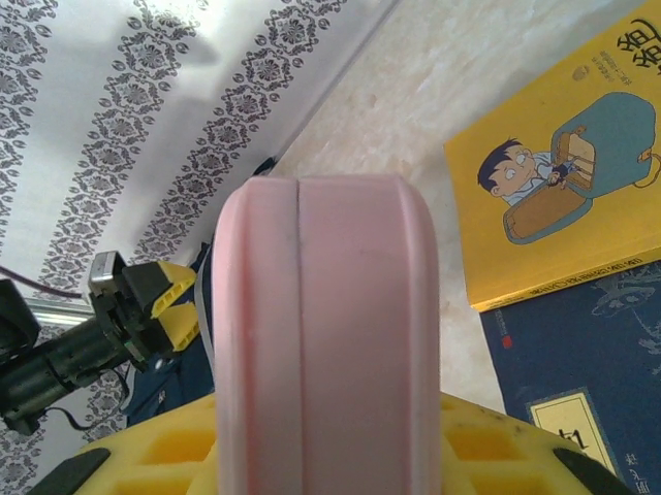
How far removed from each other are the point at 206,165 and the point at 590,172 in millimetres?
547

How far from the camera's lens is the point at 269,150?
2.105ft

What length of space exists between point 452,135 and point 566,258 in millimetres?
163

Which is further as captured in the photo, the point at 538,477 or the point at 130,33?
the point at 130,33

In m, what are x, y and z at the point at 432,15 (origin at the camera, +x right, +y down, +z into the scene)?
(0.103, -0.240, 0.409)

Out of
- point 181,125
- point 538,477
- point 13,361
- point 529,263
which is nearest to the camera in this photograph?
point 538,477

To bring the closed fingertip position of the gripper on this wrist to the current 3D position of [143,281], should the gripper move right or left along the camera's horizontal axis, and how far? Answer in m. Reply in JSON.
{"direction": "left", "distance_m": 0.184}

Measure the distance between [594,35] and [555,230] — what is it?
0.144m

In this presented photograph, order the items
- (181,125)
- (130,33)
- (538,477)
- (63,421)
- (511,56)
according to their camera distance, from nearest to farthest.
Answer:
(538,477), (511,56), (130,33), (181,125), (63,421)

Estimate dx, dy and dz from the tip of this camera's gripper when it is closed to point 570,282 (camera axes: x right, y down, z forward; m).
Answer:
(0.136, -0.018, 0.136)

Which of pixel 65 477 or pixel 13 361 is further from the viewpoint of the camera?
pixel 13 361

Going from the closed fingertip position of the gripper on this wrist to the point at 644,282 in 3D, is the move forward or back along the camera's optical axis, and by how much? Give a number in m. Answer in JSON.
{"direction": "forward", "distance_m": 0.112}

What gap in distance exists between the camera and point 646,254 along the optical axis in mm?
201

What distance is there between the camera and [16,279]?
77.2 cm

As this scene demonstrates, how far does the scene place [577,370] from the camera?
0.215 m

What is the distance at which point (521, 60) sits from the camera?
31.3cm

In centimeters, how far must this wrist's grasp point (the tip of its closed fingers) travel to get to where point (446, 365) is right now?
23.3

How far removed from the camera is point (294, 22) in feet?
1.622

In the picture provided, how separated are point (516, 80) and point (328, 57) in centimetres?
29.6

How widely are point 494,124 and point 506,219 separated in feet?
0.259

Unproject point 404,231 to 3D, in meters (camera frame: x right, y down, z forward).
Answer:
(0.010, -0.003, 0.058)

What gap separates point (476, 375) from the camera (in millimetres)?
283

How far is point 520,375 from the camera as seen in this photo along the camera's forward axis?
239 millimetres

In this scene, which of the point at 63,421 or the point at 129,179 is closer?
the point at 129,179

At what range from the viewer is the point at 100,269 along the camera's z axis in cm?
44.1

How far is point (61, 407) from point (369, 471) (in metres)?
0.946

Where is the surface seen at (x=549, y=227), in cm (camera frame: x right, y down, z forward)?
(13.2, -1.5, 24.4)
